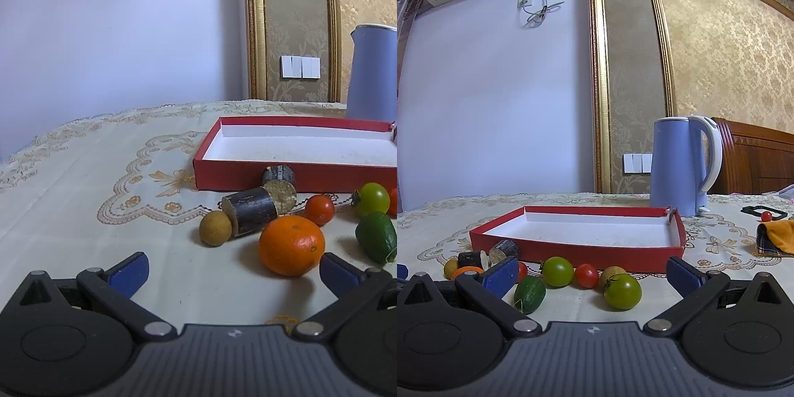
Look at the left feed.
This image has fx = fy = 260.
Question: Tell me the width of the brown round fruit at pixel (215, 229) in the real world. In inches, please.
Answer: 1.0

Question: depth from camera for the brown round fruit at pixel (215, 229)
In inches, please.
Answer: 7.4

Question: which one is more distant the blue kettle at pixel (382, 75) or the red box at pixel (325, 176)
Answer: blue kettle

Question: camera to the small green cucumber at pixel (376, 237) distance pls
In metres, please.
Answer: 0.166

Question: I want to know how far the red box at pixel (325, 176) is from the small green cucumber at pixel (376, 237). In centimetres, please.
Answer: 9.6

